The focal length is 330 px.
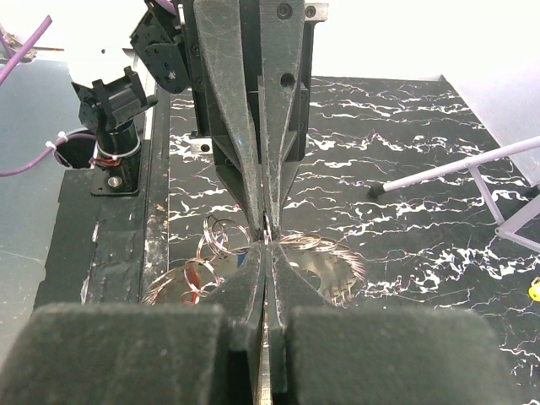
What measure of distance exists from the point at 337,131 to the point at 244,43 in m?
0.524

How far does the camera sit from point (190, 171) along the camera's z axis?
1.808 feet

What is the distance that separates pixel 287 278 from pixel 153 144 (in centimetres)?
54.3

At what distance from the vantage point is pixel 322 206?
54.7cm

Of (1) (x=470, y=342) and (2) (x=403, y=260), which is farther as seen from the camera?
(2) (x=403, y=260)

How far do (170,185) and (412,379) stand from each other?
53.1 cm

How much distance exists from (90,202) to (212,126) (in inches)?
14.87

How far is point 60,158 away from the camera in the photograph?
53.0cm

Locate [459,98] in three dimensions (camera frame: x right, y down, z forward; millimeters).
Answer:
(474, -270, 821)

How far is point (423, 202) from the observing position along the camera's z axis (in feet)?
1.924

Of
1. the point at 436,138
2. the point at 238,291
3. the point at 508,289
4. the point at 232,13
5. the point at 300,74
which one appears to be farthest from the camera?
the point at 436,138

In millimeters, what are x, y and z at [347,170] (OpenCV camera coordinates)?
(140, -64, 605)

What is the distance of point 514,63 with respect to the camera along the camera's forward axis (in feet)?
2.278

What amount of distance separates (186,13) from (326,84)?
654 millimetres

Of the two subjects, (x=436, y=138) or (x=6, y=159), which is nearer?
(x=6, y=159)

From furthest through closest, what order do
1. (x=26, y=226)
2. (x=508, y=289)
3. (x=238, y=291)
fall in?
(x=508, y=289) > (x=26, y=226) > (x=238, y=291)

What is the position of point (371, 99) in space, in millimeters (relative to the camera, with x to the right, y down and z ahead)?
(232, -243, 756)

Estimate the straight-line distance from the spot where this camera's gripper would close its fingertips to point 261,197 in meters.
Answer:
0.026

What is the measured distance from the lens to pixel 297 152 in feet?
0.706

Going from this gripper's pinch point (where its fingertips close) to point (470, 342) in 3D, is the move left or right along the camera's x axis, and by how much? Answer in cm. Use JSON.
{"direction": "right", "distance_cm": 2.0}

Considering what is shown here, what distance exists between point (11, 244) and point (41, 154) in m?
0.162

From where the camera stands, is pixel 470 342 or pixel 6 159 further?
pixel 6 159

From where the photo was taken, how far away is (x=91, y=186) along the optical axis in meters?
0.502

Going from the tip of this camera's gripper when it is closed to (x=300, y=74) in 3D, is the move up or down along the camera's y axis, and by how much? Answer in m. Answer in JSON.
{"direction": "up", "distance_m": 0.094}

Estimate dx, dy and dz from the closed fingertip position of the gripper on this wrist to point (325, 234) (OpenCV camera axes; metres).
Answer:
(0.087, 0.025, 0.365)

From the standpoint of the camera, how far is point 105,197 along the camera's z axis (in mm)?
498

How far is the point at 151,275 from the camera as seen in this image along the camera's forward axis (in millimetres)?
447
